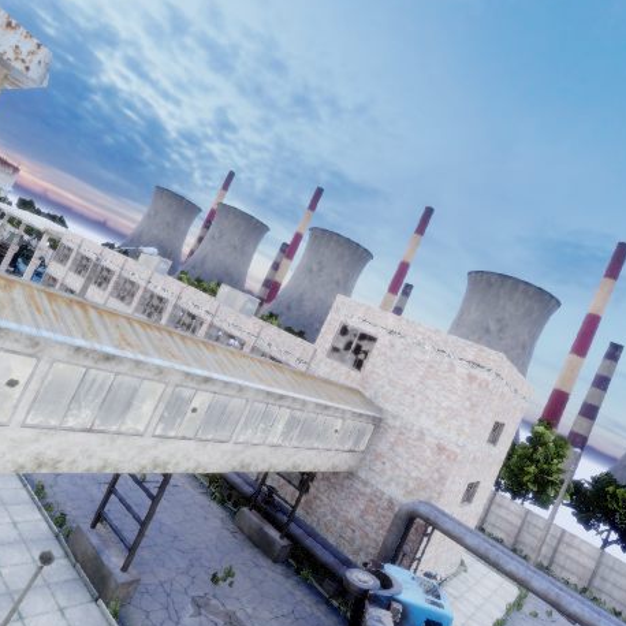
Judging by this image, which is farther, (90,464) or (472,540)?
(472,540)

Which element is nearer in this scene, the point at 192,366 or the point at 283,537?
the point at 192,366

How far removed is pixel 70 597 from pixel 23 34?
555 inches

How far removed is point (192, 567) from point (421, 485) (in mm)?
10173

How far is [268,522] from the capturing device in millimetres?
20548

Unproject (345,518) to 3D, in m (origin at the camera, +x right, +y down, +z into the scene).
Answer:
(1.58, 10.03, 21.21)

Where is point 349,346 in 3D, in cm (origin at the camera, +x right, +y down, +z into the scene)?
(230, 214, 2746)

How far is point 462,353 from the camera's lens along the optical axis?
20458mm

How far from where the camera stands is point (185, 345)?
1263cm

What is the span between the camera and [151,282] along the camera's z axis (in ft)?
117

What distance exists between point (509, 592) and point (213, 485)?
803 inches

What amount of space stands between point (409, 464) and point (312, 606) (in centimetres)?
711

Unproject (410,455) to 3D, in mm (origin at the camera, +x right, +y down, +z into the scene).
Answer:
(4582, 6703, 20376)

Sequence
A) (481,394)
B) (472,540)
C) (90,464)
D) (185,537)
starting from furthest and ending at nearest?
(481,394) > (185,537) > (472,540) > (90,464)

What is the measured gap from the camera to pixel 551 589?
47.6ft

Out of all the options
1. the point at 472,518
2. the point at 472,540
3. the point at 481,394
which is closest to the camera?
the point at 472,540

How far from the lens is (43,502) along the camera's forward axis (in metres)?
16.1

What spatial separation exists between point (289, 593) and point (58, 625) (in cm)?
870

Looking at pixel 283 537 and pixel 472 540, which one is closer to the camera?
pixel 472 540

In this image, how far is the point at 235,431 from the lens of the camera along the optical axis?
45.6 ft

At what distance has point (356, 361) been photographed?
2851 cm

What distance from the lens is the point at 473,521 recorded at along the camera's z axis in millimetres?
26468

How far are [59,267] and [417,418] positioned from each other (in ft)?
134
